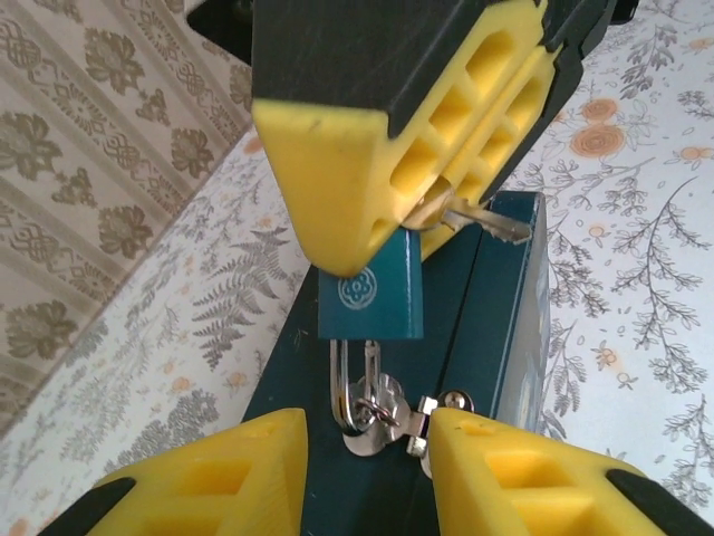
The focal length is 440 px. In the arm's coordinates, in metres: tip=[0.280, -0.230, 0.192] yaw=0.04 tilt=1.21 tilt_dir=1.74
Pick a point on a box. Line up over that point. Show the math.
Box: at (502, 324)
Spot straight below the gripper: (401, 472)
Offset right in the image: about 0.033 m
Offset up in the image: about 0.037 m
Image right, in the arm's axes = (cos(yaw), sin(yaw)) = (cos(0.04), sin(0.04)) = (0.999, 0.040)
Image up, in the arm's axes = (-sin(yaw), cos(yaw)) = (-0.040, 0.999)
Move = offset right * image right + offset up * image up = 0.033 * (0.999, 0.040) + 0.037 * (-0.040, 0.999) = (0.031, 0.038) m
Goal = tip + move = (0.280, -0.230) + (0.031, 0.038) = (0.311, -0.192) m
Distance to move = sqrt(0.031^2 + 0.038^2) = 0.049 m
Lined up to begin with (within 0.02 m)? 0.049 >= 0.02, so no
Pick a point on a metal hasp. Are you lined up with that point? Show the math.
Metal hasp: at (385, 419)
Spot straight below the gripper: (401, 472)
Offset right in the image: about -0.002 m
Offset up in the image: about 0.012 m
Image right, in the arm's axes = (cos(yaw), sin(yaw)) = (cos(0.04), sin(0.04)) = (0.999, 0.040)
Image up, in the arm's axes = (-sin(yaw), cos(yaw)) = (-0.040, 0.999)
Move = offset right * image right + offset up * image up = -0.002 * (0.999, 0.040) + 0.012 * (-0.040, 0.999) = (-0.002, 0.012) m
Goal = tip + move = (0.280, -0.230) + (-0.002, 0.012) = (0.278, -0.218) m
Distance to move = sqrt((-0.002)^2 + 0.012^2) = 0.012 m
Lined up (within 0.02 m)? 0.012 < 0.02, so yes
